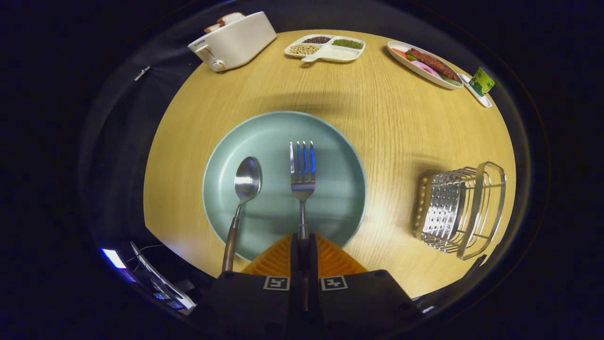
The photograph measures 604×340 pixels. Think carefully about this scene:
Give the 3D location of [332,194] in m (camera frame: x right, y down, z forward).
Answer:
(0.031, 0.023, 0.171)

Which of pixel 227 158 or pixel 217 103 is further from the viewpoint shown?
pixel 217 103

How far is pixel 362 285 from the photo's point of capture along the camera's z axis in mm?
53

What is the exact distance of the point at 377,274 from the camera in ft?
0.20

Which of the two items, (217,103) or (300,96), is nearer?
(300,96)

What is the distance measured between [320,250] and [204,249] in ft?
0.72

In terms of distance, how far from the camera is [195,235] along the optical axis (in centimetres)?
20.1

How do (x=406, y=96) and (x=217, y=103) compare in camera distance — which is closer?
(x=406, y=96)

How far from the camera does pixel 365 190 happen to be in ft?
0.47

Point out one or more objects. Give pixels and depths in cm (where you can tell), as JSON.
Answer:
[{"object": "wire cutlery holder", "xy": [459, 210]}, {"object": "toaster", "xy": [233, 40]}, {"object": "spoon", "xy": [245, 189], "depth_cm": 18.4}, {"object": "pale green plate", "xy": [278, 130], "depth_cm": 18.7}, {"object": "wooden table", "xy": [392, 118], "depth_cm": 17.7}, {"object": "fork", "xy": [302, 173], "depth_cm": 16.9}]

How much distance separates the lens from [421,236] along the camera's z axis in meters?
0.12

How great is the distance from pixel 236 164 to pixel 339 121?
15.1 centimetres

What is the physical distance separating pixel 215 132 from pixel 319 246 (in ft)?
0.81

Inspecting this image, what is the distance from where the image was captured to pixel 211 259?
0.19m

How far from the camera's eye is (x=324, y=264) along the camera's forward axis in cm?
8.7

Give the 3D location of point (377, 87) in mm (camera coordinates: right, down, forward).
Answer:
(115, -162, 187)

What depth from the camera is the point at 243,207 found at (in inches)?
7.37

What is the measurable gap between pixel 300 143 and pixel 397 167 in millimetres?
125
